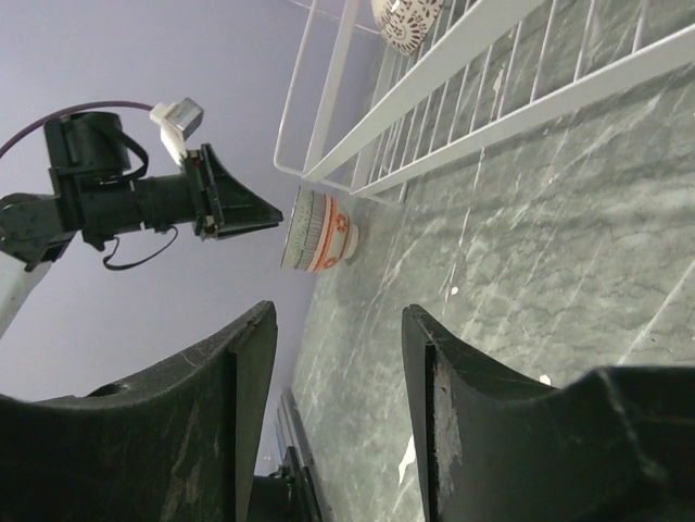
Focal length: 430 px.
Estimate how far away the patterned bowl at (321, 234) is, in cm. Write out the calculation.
Physical size ~ 10.1 cm
Edges: (315, 270), (331, 196)
Size in the image = sqrt((331 - 315)**2 + (270 - 196)**2) = 76 px
Distance from the camera = focal length * physical size / size in the image = 430 * 10.1 / 76 = 57.1 cm
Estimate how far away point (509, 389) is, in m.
0.072
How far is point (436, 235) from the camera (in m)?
0.363
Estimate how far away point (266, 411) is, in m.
0.839
